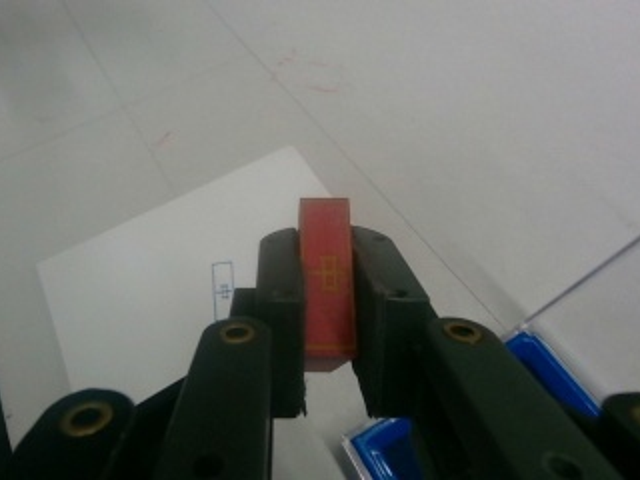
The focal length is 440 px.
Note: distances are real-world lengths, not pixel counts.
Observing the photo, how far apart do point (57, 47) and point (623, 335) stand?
37.3 centimetres

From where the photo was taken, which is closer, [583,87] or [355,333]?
[355,333]

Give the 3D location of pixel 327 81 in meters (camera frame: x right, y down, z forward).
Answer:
(0.004, -0.100, 0.275)

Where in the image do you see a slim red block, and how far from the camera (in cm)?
(327, 287), 9.1 cm

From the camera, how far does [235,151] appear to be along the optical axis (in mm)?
244

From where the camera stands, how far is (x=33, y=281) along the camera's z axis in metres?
0.20

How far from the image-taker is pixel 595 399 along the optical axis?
0.18 meters

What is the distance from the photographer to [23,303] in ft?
0.64

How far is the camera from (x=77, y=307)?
0.635 ft

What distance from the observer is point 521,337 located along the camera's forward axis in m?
0.17

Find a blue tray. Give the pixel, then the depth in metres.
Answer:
[551,369], 0.167 metres

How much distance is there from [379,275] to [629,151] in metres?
0.23

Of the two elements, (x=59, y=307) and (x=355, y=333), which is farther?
(x=59, y=307)

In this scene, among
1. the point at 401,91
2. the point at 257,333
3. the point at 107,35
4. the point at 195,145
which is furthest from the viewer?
the point at 107,35

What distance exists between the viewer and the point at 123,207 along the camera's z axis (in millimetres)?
224

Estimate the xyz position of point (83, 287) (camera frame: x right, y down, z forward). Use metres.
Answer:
(-0.114, 0.023, 0.199)

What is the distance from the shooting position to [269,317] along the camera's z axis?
0.251ft

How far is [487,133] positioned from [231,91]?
154mm
